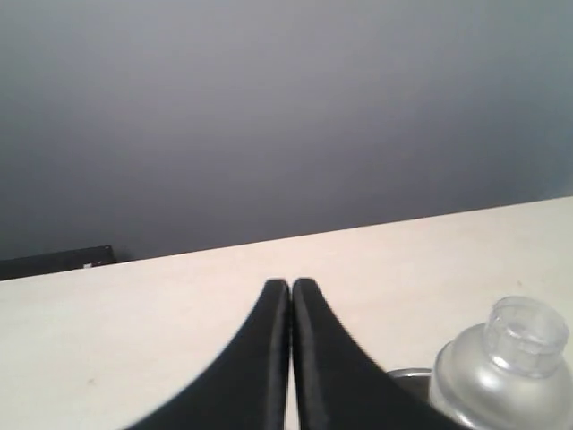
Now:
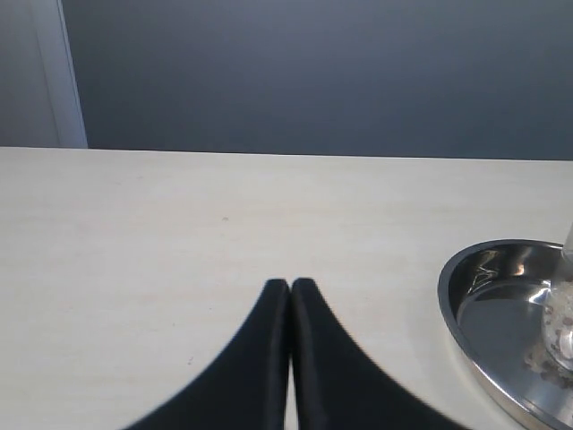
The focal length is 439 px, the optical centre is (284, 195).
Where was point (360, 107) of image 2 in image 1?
[262, 164]
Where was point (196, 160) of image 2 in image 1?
[73, 286]
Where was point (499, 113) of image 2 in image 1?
[399, 150]
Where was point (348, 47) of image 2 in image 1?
[239, 109]
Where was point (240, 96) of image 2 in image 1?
[131, 170]
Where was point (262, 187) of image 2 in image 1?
[146, 318]
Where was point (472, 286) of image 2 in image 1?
out of view
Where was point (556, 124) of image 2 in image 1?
[454, 153]
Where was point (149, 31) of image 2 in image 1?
[12, 119]
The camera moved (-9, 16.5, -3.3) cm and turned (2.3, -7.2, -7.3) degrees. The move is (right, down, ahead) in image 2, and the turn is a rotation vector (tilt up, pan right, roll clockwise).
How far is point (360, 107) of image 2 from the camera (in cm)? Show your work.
In image 1: (262, 164)
Lens distortion: small
Corrected for the turn = (262, 164) rotated by (-2.3, 7.2, 7.3) degrees = (320, 183)
Disparity in y = 183 − 107 = 76 px
Pixels from centre = 183 − 195 = -12 px
Depth = (focal length × move down − pixels from centre × move ahead) / disparity = (439 × 16.5 − (-12) × (-3.3)) / 76 = (7243.5 − 39.6) / 76 = 7203.9 / 76 = 94.8 cm
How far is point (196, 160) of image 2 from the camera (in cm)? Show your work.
In image 1: (73, 286)
Lens distortion: small
Corrected for the turn = (73, 286) rotated by (-2.3, 7.2, 7.3) degrees = (126, 276)
Disparity in y = 276 − 160 = 116 px
Pixels from centre = 276 − 195 = 81 px
Depth = (focal length × move down − pixels from centre × move ahead) / disparity = (439 × 16.5 − 81 × (-3.3)) / 116 = (7243.5 − (-267.3)) / 116 = 7510.8 / 116 = 64.7 cm
